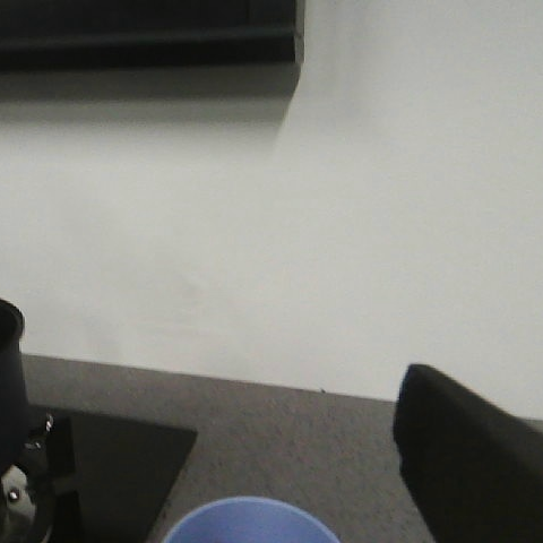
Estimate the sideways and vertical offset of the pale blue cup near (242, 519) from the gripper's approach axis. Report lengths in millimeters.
Go 25 mm to the right and 150 mm down.
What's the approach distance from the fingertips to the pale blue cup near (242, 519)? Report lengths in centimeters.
Roughly 11.7 cm.
